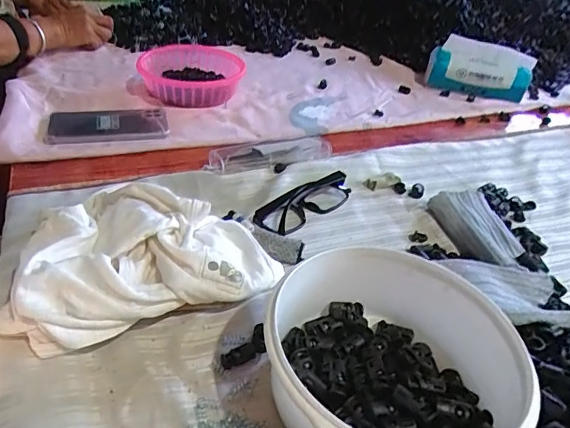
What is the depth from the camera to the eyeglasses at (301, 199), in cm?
50.5
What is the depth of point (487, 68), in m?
0.790
